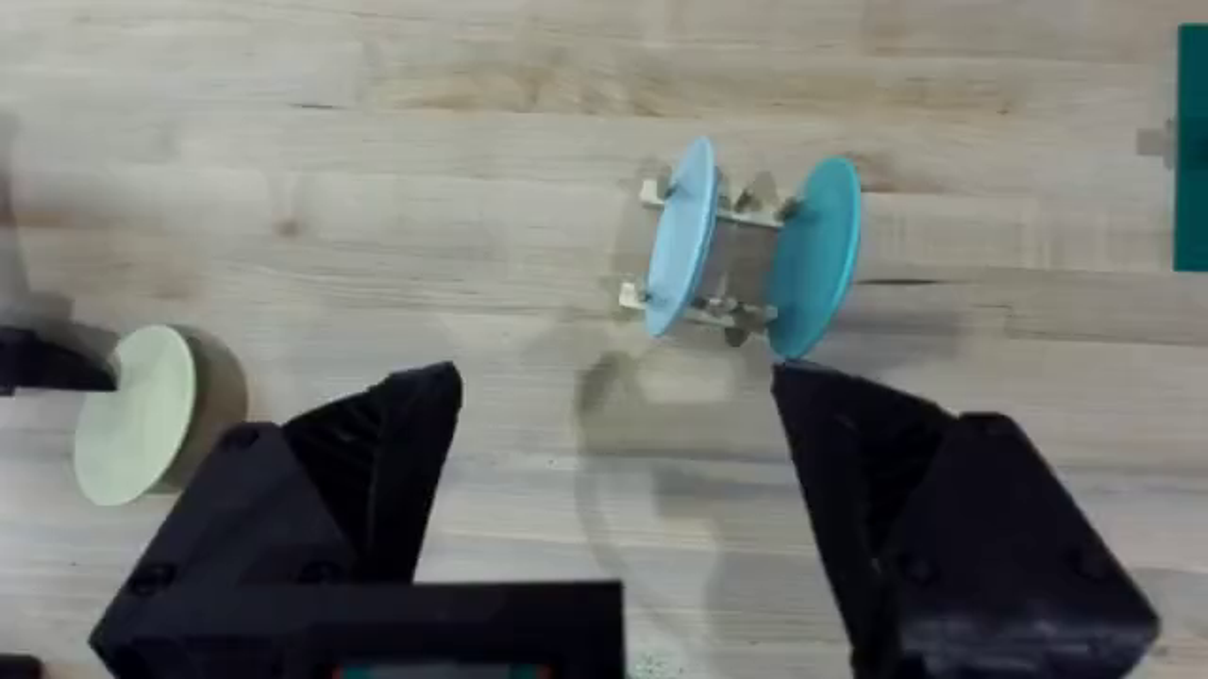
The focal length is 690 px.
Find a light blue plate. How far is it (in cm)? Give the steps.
Position in the image: (689, 214)
Edges: (659, 334), (707, 142)
Apparent span = sqrt((707 - 659)^2 + (334 - 142)^2) = 198 px
True span ≈ 10.5 cm
Distance from the camera = focal length * true span / apparent span = 690 * 10.5 / 198 = 36.6 cm
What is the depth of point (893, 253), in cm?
44.9
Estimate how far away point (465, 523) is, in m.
0.453
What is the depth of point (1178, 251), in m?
0.441
